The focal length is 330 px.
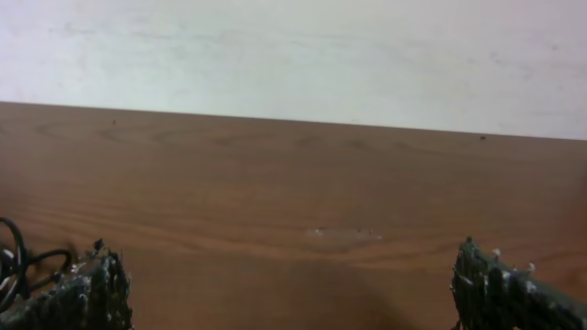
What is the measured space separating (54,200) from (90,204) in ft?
0.146

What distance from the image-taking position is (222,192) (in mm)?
411

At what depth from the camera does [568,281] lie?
320 mm

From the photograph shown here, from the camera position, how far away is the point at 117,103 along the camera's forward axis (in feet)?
1.999

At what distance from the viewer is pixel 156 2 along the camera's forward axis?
0.524m

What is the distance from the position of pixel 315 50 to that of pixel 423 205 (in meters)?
0.308

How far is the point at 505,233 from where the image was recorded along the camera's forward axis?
0.375m

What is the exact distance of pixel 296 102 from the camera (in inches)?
23.52

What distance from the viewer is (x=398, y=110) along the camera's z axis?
598mm

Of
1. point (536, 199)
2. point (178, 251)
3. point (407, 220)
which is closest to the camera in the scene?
point (178, 251)

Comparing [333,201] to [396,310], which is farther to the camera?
[333,201]

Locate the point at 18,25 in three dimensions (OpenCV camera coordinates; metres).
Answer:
(-0.475, -0.241, 0.545)

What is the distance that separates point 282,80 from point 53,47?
1.347 feet

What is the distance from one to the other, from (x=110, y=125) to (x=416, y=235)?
0.517 m

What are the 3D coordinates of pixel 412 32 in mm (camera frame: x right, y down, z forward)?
(193, -215, 534)

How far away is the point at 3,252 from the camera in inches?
11.67

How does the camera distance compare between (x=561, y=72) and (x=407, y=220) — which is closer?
(x=407, y=220)
